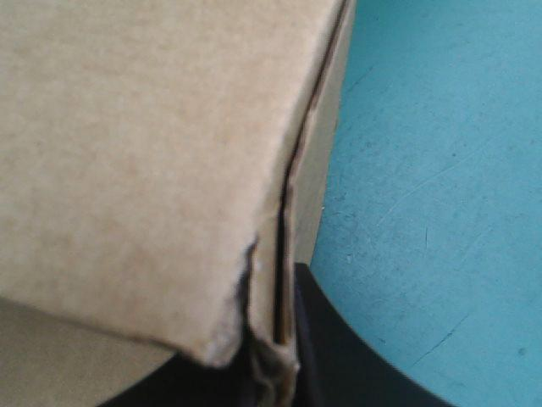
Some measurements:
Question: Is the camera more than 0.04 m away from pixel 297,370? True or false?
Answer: True.

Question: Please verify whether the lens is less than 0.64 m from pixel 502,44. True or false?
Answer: True.

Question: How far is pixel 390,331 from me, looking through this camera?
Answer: It's 0.238 m away.

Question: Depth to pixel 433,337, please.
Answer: The camera is 0.235 m from pixel 433,337.

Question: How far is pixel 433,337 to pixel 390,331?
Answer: It comes to 0.023 m.

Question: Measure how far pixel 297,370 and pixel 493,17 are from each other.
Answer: 0.296 m or so.

